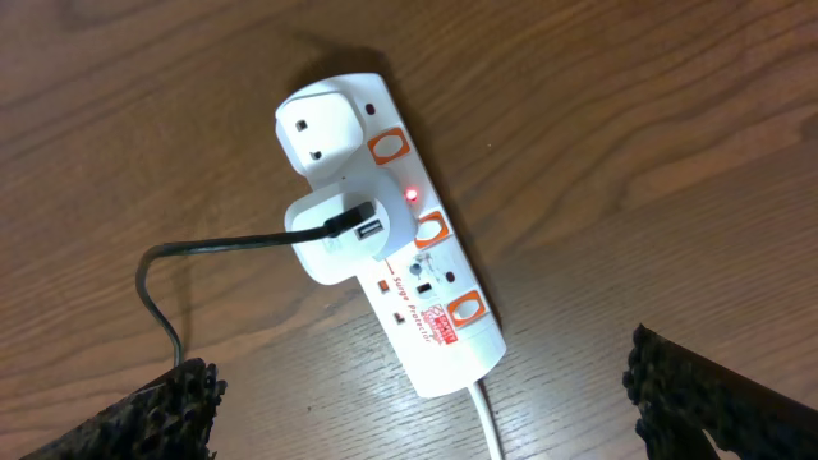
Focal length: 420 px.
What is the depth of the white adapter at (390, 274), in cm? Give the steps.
Physical size ≈ 20.8 cm
Endpoints: (302, 88), (447, 393)
Apparent size = √((447 − 302)² + (393 − 88)²) = 338 px
Distance = focal length × physical size ÷ apparent size = 420 × 20.8 ÷ 338 = 25.8 cm
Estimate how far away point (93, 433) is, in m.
0.06
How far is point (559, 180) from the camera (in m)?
0.26
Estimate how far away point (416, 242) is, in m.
0.25
